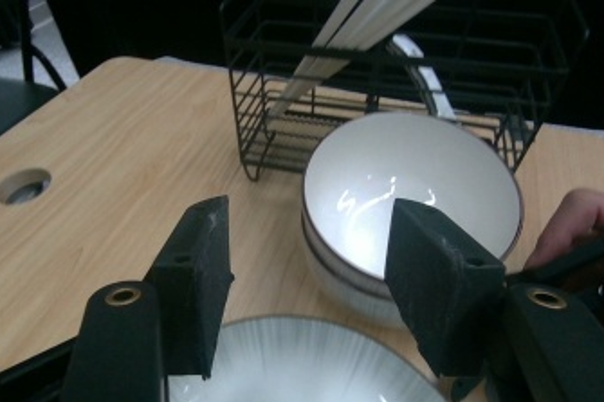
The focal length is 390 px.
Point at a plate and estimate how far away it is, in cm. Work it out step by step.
Position in the image: (397, 155)
Opposite edges: (305, 209), (509, 172)
Apparent span = sqrt((509 - 305)**2 + (209 - 172)**2) = 207 px
Real span ~ 11.5 cm
Distance = focal length * real span / apparent span = 390 * 11.5 / 207 = 21.7 cm
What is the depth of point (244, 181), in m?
0.353
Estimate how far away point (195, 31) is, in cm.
140.2
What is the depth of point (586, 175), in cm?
34.5
